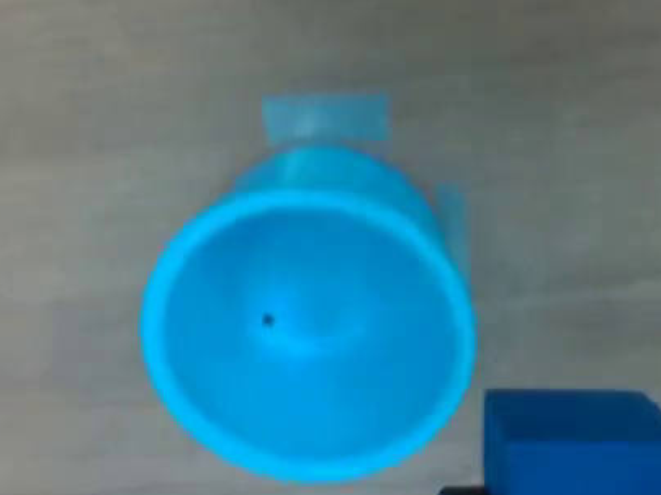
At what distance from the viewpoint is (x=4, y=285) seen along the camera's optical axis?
0.385 m

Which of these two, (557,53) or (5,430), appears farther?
(5,430)

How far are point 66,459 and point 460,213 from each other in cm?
19.0

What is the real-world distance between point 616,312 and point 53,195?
0.211 m

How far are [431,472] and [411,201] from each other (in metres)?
0.134

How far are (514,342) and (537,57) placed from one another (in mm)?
109

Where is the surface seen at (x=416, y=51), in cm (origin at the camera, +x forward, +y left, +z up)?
(33.8, -2.9, 6.7)

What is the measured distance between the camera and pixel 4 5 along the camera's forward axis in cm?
34.3

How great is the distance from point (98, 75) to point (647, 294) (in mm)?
212

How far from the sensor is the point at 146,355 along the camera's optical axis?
1.004 feet

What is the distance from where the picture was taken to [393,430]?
1.050 ft

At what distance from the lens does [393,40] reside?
337 millimetres

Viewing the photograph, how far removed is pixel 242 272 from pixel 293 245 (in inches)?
0.83

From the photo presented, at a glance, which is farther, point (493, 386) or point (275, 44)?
point (493, 386)

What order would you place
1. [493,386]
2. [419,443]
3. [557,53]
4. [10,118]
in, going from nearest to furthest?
[419,443], [557,53], [10,118], [493,386]

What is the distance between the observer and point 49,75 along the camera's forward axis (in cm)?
35.2

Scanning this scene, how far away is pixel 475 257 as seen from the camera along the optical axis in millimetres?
365

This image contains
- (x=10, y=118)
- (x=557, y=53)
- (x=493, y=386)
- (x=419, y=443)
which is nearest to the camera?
(x=419, y=443)

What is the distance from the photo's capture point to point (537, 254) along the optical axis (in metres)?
0.363

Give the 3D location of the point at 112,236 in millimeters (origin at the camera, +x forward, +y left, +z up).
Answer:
(373, 81, 4)

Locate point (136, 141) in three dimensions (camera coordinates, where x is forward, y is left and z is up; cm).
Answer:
(35.8, 6.9, 3.8)

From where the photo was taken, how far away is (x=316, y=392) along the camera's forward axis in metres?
0.357

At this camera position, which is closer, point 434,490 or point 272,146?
point 272,146
